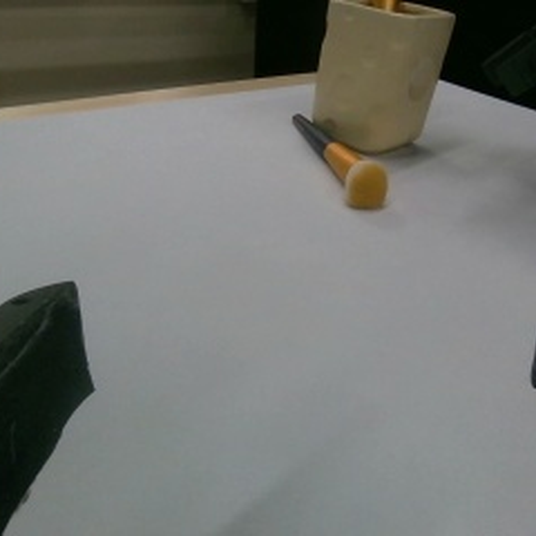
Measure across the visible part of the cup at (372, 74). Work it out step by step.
Real size ≈ 9.5 cm
Edge pixels: (320, 66), (435, 85)
Apparent size = √((435 - 320)² + (85 - 66)²) = 117 px
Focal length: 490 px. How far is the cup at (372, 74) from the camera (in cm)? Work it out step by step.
Distance from the camera = focal length × real size / apparent size = 490 × 9.5 / 117 = 39.8 cm
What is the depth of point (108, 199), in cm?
30.6
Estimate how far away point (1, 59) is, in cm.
131.5
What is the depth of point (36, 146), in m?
0.36
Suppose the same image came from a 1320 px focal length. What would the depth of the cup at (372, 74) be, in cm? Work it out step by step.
Distance from the camera = focal length × real size / apparent size = 1320 × 9.5 / 117 = 107.2 cm
